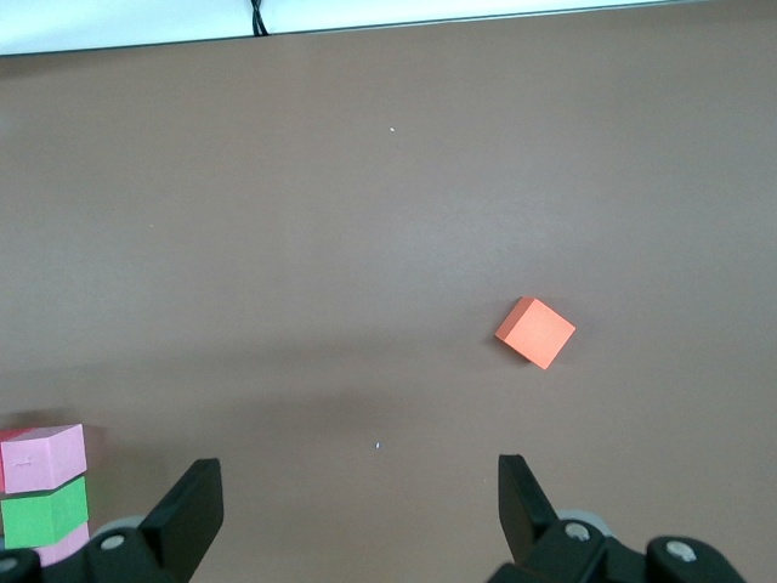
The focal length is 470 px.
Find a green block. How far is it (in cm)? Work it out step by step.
Pixel: (39, 519)
Edges: (39, 492), (54, 543)
Span in the image = √((54 − 39)² + (543 − 492)²) = 53 px
Real span ≈ 6.4 cm
Distance from the camera = focal length × real span / span in the image = 470 × 6.4 / 53 = 56.8 cm
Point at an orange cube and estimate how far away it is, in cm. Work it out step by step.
Pixel: (532, 330)
Edges: (520, 352), (550, 310)
Span in the image = √((550 − 520)² + (352 − 310)²) = 52 px
Real span ≈ 6.0 cm
Distance from the camera = focal length × real span / span in the image = 470 × 6.0 / 52 = 54.2 cm
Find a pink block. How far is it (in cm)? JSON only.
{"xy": [46, 456], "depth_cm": 55.8}
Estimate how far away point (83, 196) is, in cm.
61.3
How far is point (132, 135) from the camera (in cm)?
61.0
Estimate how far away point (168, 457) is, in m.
0.616
